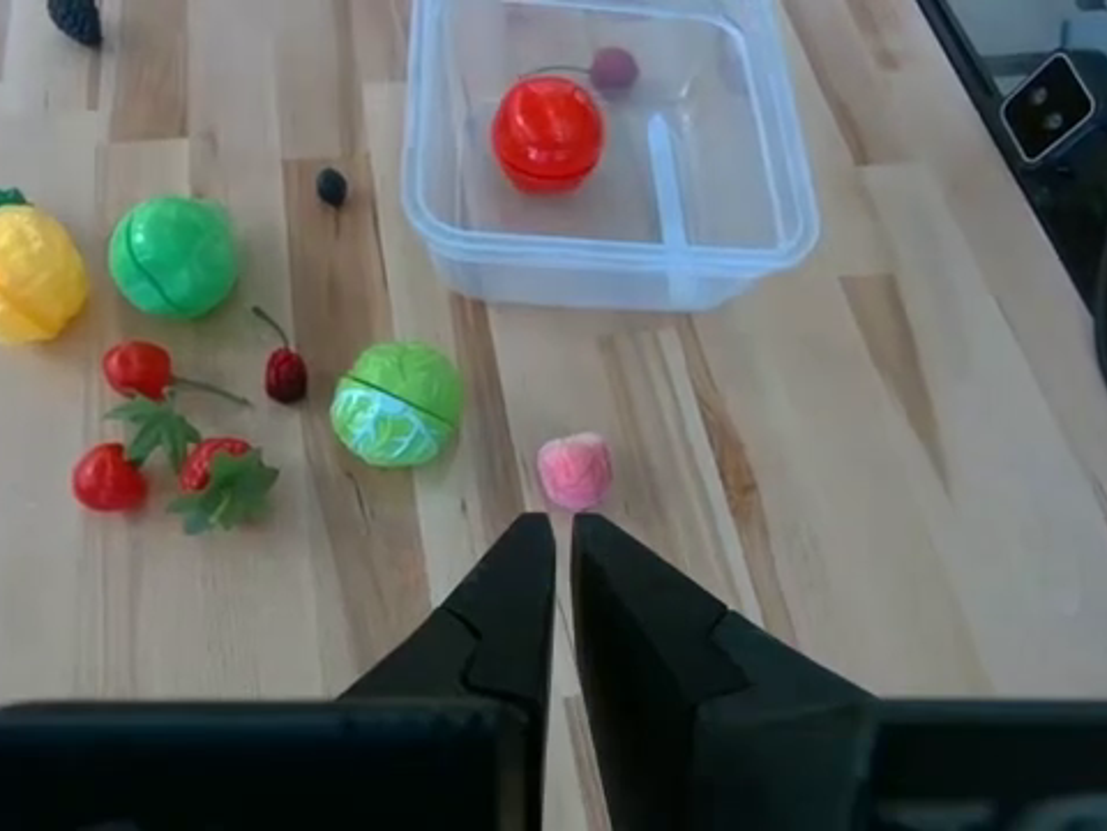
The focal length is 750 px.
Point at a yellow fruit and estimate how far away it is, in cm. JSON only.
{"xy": [17, 266], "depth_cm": 28.9}
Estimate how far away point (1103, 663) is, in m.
0.32
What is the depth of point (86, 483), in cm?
28.3
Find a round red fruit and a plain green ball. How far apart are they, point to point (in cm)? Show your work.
Round red fruit: pixel (109, 483), depth ~ 28.4 cm
Plain green ball: pixel (174, 252), depth ~ 30.1 cm
Gap in the image plane ~ 9.4 cm
Depth gap = 30.1 - 28.4 = 1.7 cm
Distance = sqrt(gap in the image plane**2 + depth gap**2) = sqrt(9.4**2 + 1.7**2) = 9.6 cm
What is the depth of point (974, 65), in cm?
45.7
